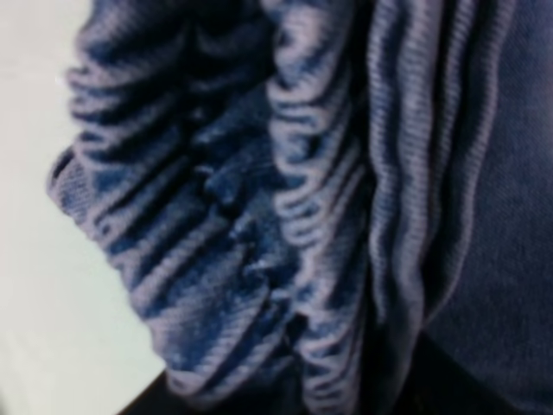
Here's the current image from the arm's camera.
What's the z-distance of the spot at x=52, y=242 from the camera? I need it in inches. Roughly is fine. approx. 8 inches
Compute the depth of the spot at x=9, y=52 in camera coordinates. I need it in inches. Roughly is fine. approx. 8 inches
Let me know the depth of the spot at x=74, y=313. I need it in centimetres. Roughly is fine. approx. 22 centimetres
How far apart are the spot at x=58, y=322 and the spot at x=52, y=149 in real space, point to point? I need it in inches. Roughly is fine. approx. 3 inches
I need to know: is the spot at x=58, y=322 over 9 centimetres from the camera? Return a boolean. true
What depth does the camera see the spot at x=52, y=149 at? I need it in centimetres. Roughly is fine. approx. 20 centimetres
